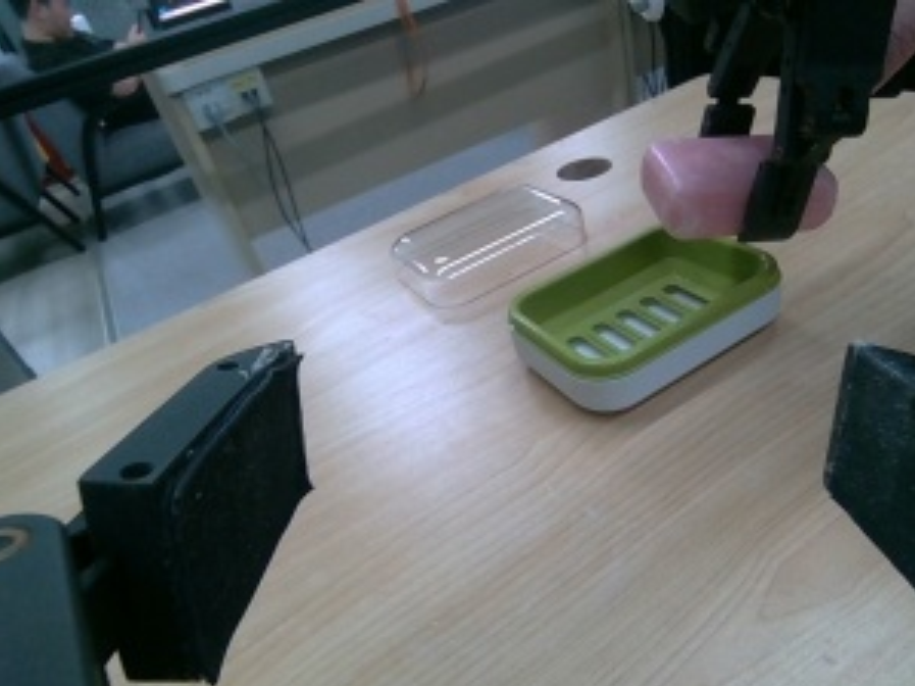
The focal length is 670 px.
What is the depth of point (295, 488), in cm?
9.7
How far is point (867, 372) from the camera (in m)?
0.09
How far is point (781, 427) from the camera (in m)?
0.30
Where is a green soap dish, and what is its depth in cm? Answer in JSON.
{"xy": [668, 298], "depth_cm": 36.8}
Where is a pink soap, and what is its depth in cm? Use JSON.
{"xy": [699, 169], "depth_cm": 29.2}
